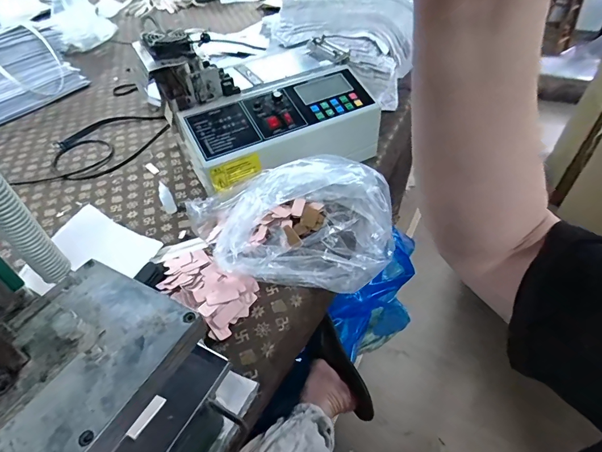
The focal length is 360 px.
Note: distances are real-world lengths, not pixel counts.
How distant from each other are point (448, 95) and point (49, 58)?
1288 millimetres

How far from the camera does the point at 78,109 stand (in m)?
1.07

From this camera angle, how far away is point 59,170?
859 mm

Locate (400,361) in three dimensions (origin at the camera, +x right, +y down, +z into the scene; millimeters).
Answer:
(363, 496, 1308)

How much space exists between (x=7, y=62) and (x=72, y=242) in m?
0.72

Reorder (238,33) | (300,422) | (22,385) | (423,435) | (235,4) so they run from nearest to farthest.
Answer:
(22,385) → (300,422) → (423,435) → (238,33) → (235,4)

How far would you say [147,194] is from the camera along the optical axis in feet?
2.64

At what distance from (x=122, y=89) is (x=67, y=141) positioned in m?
0.27

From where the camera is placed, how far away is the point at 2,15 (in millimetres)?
1658

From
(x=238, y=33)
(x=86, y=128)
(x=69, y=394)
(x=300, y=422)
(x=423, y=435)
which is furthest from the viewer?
(x=238, y=33)

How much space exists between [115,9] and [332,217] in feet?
5.20

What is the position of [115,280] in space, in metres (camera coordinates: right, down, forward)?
(-0.219, 0.064, 0.423)

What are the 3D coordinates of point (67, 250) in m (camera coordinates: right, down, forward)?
(-0.422, 0.044, 0.650)

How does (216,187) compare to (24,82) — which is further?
(24,82)

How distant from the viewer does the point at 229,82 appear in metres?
0.73

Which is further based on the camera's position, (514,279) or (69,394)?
(69,394)

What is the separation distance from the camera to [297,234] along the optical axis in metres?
0.68

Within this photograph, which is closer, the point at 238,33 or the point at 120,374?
the point at 120,374

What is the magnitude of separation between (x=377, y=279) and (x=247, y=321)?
2.339 ft

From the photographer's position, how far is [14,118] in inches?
40.46

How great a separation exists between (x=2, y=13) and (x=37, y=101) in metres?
1.10

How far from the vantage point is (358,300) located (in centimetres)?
101.3

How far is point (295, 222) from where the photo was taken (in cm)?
69.2
